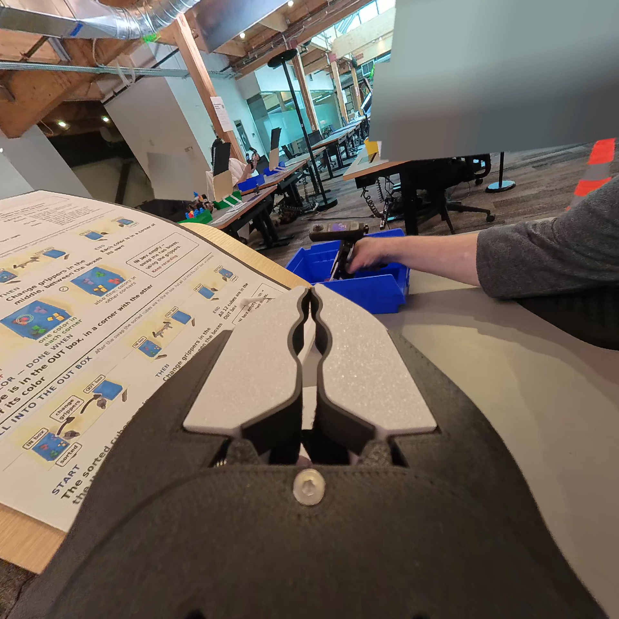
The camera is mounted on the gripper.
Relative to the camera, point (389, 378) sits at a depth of 3.0 inches.
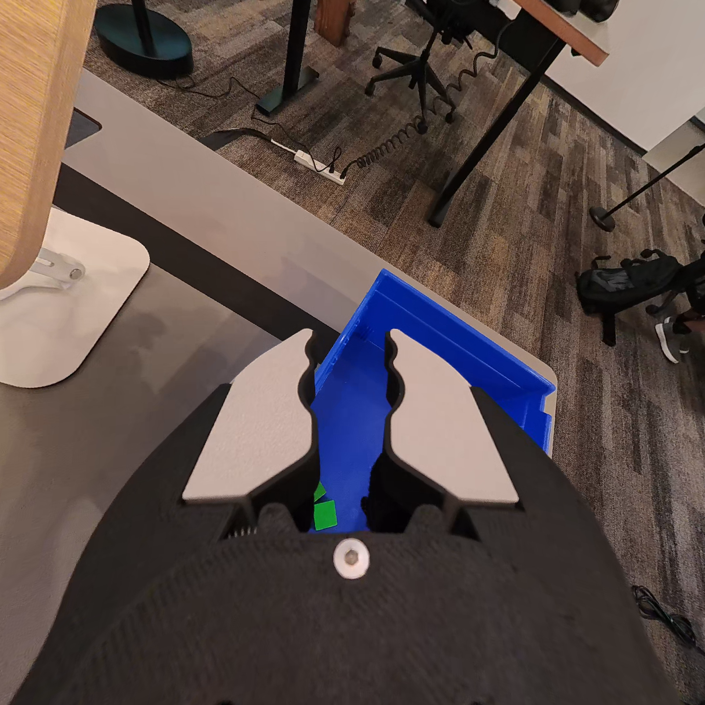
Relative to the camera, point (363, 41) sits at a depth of 84.0 inches.
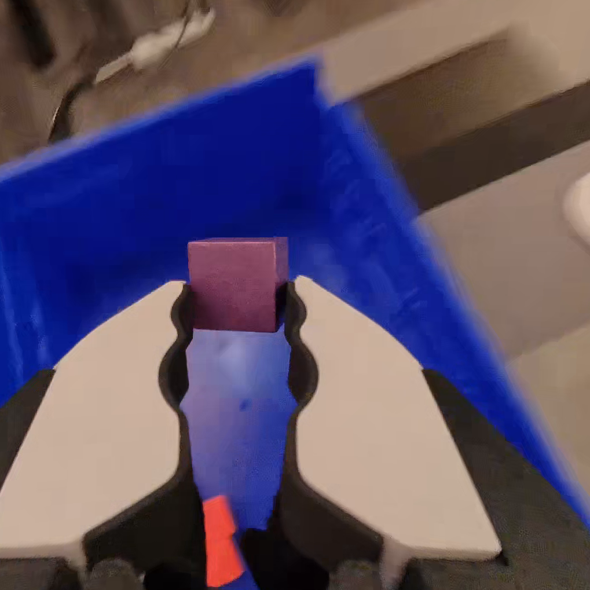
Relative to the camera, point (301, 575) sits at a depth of 9.6 inches.
